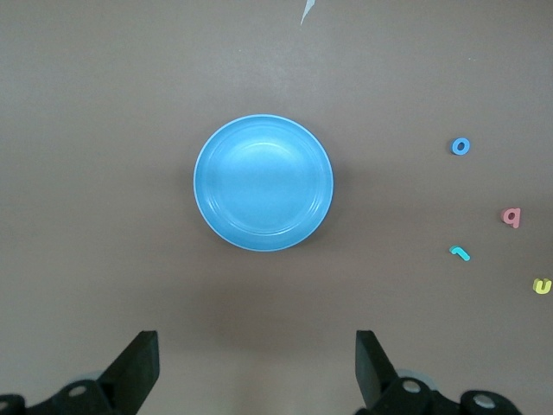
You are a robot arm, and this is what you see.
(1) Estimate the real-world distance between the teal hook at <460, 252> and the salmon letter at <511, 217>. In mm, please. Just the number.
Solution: 93
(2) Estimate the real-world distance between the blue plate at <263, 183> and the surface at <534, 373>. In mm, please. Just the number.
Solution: 587
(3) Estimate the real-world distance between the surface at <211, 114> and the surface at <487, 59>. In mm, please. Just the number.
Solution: 388
